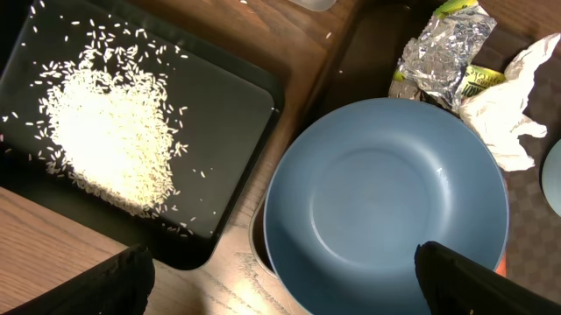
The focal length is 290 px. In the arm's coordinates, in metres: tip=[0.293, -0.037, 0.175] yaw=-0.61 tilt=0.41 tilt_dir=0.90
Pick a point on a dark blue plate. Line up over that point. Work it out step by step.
Dark blue plate: at (387, 185)
Where the gripper would land: (276, 191)
Gap right in the picture ≈ 0.108 m
Gap up in the picture ≈ 0.001 m
Picture right, in the arm's axes = (cos(yaw), sin(yaw)) = (cos(-0.61), sin(-0.61)) = (0.820, -0.573)
Picture up, in the arm's axes = (-sin(yaw), cos(yaw)) = (0.573, 0.820)
Move = gap right × picture right + gap up × picture up = 0.108 × (0.820, -0.573) + 0.001 × (0.573, 0.820) = (0.089, -0.061) m
Goal = tip + move = (0.293, -0.037) + (0.089, -0.061) = (0.382, -0.098) m
Length of the move = √(0.089² + (-0.061)²) = 0.108 m
Lined up before moving (within 0.02 m)? 0.108 ≥ 0.02, so no
